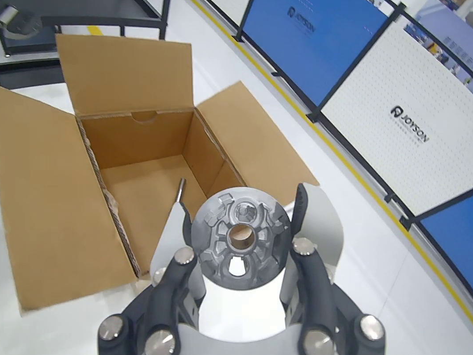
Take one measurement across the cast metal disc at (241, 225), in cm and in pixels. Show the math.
Actual size ~ 5.5 cm
Opposite edges: (241, 187), (241, 290)
Size in pixels = 290 - 187 = 103 px
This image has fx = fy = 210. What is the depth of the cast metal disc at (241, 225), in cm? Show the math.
Distance = focal length * actual size / size in pixels = 210 * 5.5 / 103 = 11.2 cm
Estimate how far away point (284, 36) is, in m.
2.249
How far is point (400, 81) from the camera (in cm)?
174.0
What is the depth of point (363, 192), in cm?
200.7
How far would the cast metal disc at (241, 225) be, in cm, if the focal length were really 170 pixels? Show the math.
Distance = focal length * actual size / size in pixels = 170 * 5.5 / 103 = 9.1 cm
